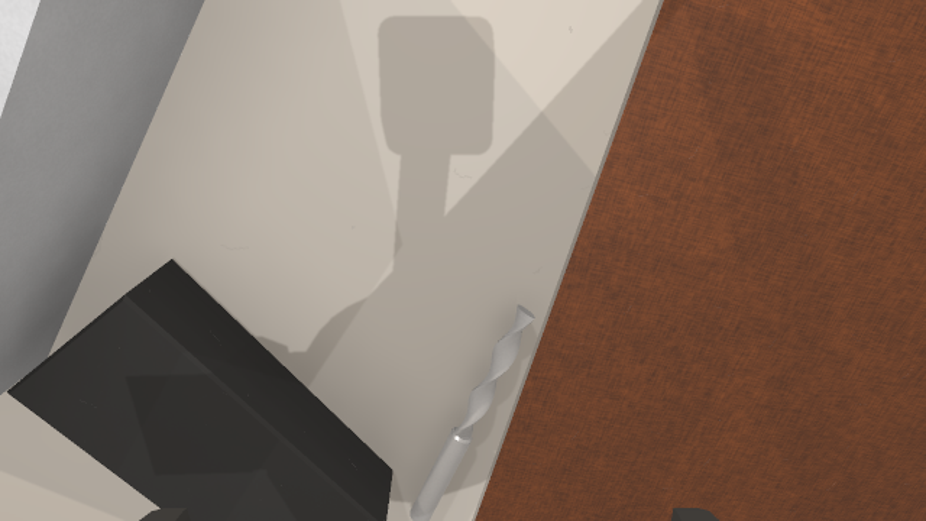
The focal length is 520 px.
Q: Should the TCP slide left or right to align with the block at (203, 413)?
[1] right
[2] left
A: [2] left
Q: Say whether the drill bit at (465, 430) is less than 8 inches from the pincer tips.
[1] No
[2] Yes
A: [2] Yes
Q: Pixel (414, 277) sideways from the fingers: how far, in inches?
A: Left 0.4 inches
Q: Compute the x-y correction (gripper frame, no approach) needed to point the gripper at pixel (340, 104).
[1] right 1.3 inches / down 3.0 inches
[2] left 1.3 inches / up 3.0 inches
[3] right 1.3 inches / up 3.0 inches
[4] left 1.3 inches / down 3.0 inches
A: [2] left 1.3 inches / up 3.0 inches
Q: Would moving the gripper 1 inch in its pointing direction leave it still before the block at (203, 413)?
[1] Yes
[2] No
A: [1] Yes
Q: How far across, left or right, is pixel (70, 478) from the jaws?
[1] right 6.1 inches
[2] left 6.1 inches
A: [2] left 6.1 inches
